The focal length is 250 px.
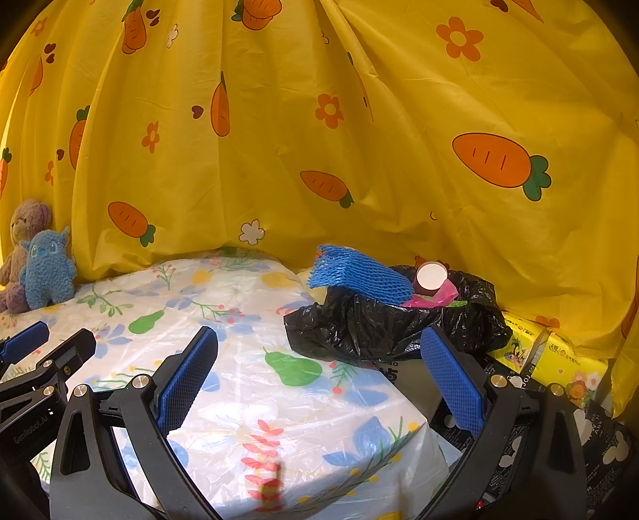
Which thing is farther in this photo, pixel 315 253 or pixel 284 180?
pixel 315 253

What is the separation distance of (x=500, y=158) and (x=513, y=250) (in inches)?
5.87

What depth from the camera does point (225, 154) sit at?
487 millimetres

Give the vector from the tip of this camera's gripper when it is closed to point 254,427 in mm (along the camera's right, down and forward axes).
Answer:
(-66, 131, 76)

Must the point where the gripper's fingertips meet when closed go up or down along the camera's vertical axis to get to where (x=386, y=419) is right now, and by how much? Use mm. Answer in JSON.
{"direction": "down", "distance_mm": 129}

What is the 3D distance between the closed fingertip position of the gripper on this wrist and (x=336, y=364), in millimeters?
194

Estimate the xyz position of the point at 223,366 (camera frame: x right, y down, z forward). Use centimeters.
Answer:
(-12.5, 13.8, 29.2)

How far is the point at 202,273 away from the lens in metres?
0.553

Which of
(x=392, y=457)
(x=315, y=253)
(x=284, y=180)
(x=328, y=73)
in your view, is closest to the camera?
(x=392, y=457)

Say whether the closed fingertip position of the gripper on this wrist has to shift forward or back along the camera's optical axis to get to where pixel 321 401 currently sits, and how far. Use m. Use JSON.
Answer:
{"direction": "forward", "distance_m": 0.113}

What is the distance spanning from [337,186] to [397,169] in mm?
188

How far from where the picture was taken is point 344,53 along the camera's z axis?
416 millimetres

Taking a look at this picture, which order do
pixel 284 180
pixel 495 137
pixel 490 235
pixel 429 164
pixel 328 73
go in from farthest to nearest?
pixel 284 180 → pixel 328 73 → pixel 429 164 → pixel 490 235 → pixel 495 137

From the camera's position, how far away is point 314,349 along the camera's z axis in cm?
31.4

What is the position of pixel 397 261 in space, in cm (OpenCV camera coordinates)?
(22.6, -0.2, 67.3)

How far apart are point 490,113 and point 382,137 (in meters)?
0.263

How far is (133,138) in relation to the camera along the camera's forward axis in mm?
452

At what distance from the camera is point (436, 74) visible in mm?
279

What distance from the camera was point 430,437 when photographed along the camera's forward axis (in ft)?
0.663

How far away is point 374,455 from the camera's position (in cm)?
17.6

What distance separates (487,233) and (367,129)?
1.181ft

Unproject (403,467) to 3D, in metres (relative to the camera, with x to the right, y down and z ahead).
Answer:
(0.093, 0.222, 0.187)

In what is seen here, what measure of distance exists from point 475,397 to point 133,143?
0.755m

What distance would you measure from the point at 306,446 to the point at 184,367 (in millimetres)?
180

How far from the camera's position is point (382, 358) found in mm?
275

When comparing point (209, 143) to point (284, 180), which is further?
point (284, 180)
